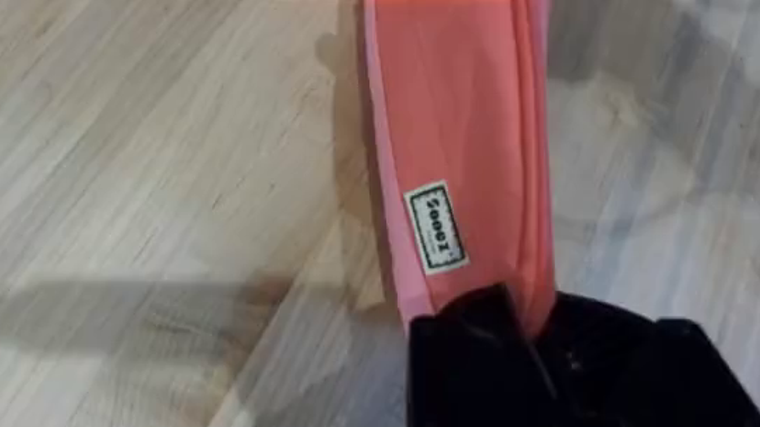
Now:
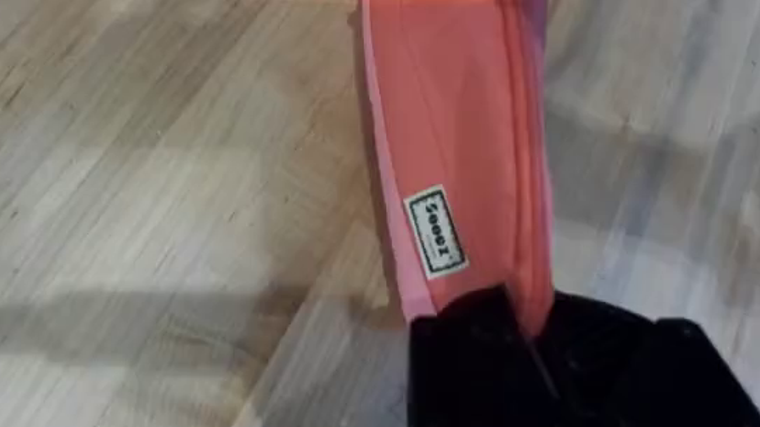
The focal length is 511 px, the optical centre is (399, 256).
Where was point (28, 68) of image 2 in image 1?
[3, 43]
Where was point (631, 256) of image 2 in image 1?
[617, 249]
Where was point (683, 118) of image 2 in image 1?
[672, 113]
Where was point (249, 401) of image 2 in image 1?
[232, 391]
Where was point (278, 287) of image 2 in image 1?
[263, 275]
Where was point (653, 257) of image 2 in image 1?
[640, 251]
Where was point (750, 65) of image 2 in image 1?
[739, 61]
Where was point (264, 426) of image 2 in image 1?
[248, 416]
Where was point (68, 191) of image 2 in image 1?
[44, 173]
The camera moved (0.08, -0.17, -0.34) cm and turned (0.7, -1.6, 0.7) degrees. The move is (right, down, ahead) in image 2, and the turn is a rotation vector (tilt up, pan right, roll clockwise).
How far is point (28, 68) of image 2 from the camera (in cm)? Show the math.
Match in image 1: (3, 43)
Lens distortion: small
Corrected for the turn = (3, 43) rotated by (-0.7, 1.6, -0.7) degrees = (25, 59)
Disparity in y = 59 - 68 = -9 px, too small to triangulate
Estimated depth ~ 21.5 cm
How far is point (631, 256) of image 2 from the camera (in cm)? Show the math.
Match in image 1: (617, 249)
Lens distortion: small
Corrected for the turn = (617, 249) rotated by (-0.7, 1.6, -0.7) degrees = (634, 252)
Disparity in y = 252 - 256 = -4 px, too small to triangulate
Estimated depth ~ 30.8 cm
